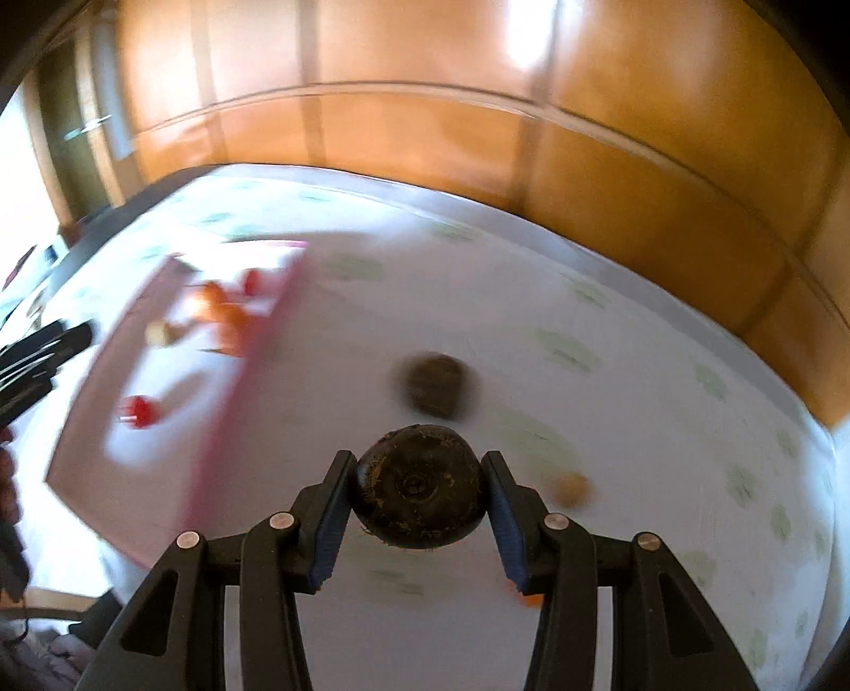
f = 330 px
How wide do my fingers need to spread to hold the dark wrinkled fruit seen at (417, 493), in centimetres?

4.5

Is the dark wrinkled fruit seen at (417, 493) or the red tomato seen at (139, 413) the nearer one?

dark wrinkled fruit

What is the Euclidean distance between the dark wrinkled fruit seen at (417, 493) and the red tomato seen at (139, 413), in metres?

0.227

